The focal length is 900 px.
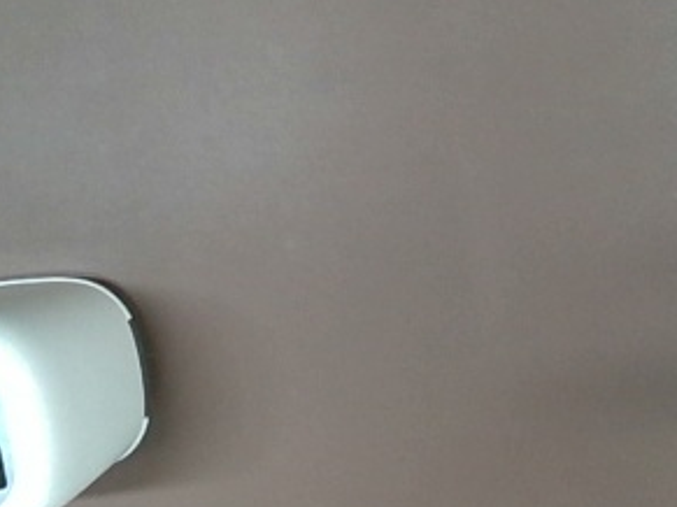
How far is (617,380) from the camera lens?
0.609 m

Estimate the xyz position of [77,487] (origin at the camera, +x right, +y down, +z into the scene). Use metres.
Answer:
(-0.152, 0.137, 0.526)

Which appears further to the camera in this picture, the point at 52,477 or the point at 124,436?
the point at 124,436

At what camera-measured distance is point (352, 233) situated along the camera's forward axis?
62.1cm

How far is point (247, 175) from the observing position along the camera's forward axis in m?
0.625

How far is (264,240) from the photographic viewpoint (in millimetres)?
628

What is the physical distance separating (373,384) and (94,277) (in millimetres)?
209

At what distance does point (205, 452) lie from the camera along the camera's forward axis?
25.35 inches

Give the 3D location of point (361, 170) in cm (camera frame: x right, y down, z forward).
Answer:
(1.7, -5.5, 61.7)

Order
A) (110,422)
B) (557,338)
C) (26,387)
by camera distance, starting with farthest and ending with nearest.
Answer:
(557,338) → (110,422) → (26,387)

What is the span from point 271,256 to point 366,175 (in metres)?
0.086

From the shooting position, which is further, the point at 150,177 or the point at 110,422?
the point at 150,177

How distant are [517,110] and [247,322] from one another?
0.234 m

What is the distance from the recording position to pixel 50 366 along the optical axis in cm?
50.4

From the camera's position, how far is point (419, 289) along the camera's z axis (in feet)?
2.032

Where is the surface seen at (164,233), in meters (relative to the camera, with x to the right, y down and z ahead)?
(-0.120, -0.012, 0.634)

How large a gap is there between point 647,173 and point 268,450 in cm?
32.4

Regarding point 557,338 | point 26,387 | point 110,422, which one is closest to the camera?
point 26,387

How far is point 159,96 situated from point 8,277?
168mm

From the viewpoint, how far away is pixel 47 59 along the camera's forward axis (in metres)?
0.633

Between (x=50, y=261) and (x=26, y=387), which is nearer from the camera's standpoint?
(x=26, y=387)

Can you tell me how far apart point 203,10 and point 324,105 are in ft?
0.334

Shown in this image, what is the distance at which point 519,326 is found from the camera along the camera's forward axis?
61.4cm
